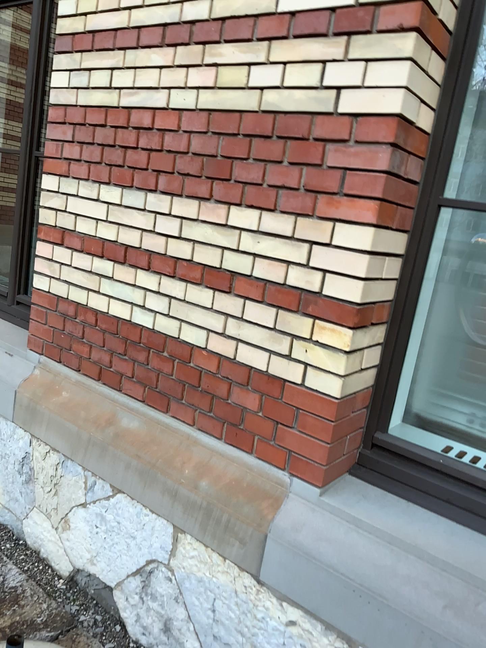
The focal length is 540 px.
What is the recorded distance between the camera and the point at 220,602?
1737 mm

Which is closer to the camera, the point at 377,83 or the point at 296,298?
the point at 377,83

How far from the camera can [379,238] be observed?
1.50 meters

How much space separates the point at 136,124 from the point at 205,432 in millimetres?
1149

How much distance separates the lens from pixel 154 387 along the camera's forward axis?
200 centimetres

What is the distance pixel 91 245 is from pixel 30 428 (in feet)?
2.79

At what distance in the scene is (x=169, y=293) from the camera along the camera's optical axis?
75.7 inches

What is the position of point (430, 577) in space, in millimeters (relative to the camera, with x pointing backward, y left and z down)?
(-1365, -479, 662)

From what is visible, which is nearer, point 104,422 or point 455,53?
point 455,53

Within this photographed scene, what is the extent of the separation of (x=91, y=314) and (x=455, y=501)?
4.93 feet

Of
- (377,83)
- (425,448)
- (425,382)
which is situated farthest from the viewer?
(425,382)

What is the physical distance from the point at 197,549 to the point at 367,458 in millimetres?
639

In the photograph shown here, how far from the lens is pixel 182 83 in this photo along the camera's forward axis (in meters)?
1.83

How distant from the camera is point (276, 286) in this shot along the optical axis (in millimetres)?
1646

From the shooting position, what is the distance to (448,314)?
218 centimetres

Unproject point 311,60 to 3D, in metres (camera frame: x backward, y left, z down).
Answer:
(-1.52, -0.20, -0.73)

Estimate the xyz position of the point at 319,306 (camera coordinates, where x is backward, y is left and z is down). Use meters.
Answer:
(-1.56, -0.22, -0.03)

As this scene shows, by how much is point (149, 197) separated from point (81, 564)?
59.1 inches

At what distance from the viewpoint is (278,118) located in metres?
1.60

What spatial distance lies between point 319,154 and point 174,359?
2.85 ft

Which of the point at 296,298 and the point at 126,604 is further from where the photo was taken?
the point at 126,604

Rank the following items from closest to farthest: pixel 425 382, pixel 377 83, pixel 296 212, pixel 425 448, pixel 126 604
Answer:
pixel 377 83 → pixel 296 212 → pixel 425 448 → pixel 126 604 → pixel 425 382

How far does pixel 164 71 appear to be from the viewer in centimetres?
188
